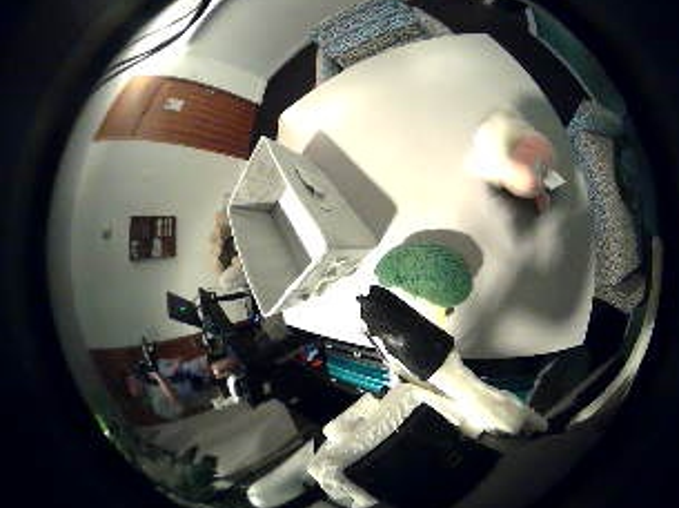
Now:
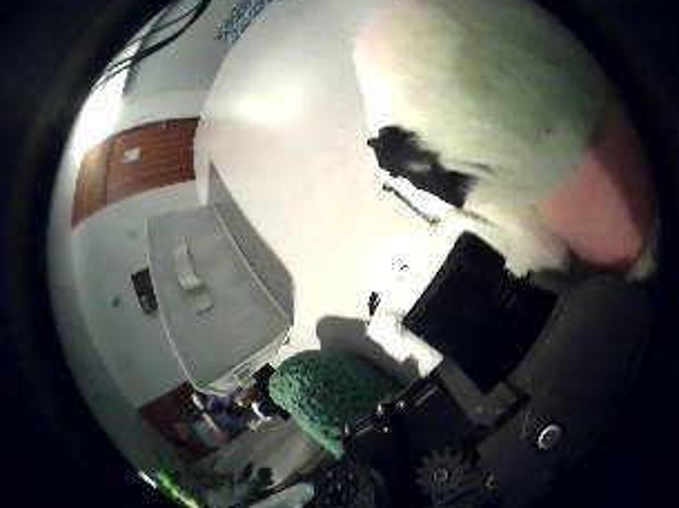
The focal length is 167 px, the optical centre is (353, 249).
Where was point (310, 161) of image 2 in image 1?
[434, 155]
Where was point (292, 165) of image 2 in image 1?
[422, 153]
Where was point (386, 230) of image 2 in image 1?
[464, 186]
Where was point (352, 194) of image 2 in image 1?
[452, 172]
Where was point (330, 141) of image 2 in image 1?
[446, 151]
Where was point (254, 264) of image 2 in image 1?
[354, 203]
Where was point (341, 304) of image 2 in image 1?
[432, 221]
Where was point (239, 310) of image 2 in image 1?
[348, 221]
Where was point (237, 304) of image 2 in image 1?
[346, 217]
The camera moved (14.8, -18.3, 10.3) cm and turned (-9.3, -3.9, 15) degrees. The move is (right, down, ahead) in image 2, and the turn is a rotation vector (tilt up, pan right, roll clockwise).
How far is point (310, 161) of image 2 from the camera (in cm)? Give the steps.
Match in image 1: (434, 155)
Lens distortion: too large to triangulate
Estimated depth ≈ 12.3 cm
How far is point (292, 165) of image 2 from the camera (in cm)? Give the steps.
Match in image 1: (422, 153)
Lens distortion: too large to triangulate
Estimated depth ≈ 13.4 cm
